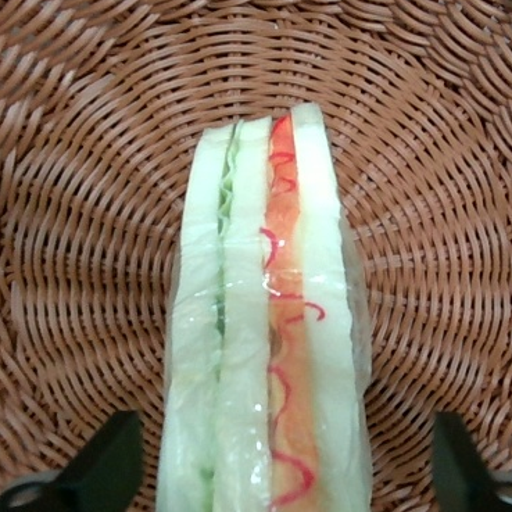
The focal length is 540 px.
you're the gripper. is the round reddish-brown wicker basket at column 64, row 57 less than 30 cm from your fingertips? Answer: Yes
